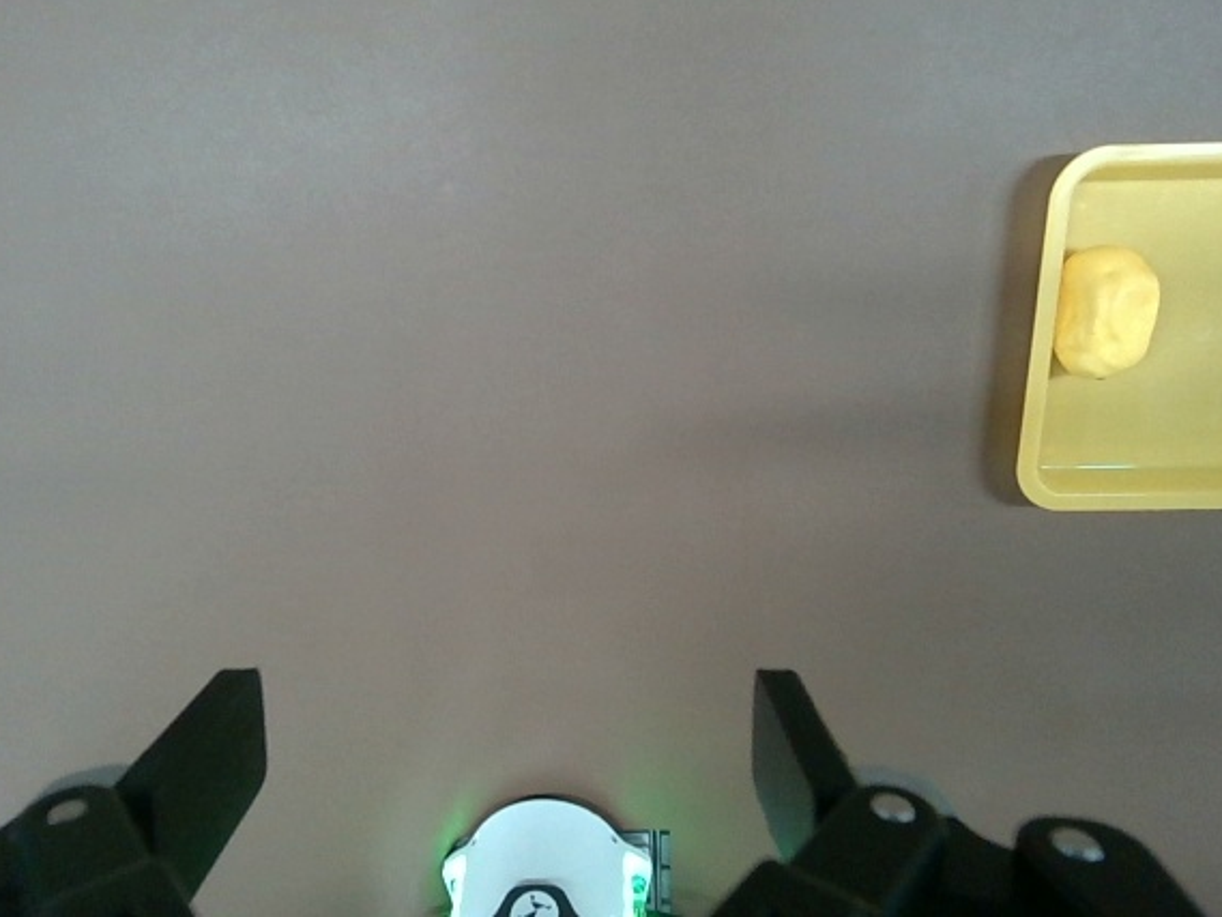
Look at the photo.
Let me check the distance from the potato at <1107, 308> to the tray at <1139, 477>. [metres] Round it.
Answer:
0.15 m.
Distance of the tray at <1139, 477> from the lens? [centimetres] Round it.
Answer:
63 cm.
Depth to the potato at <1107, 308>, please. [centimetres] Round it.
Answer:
56 cm.
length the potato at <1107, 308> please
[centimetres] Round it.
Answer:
9 cm.
